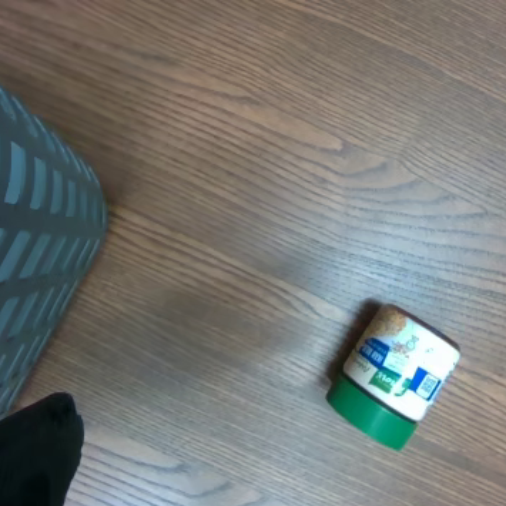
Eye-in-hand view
**Turn this photo upside down. Is the gripper then to the left or right of the green-lidded grocery jar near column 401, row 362?**
right

**Relative to the green-lidded grocery jar, is a leftward gripper move in the camera view a move away from or toward it?**
away from

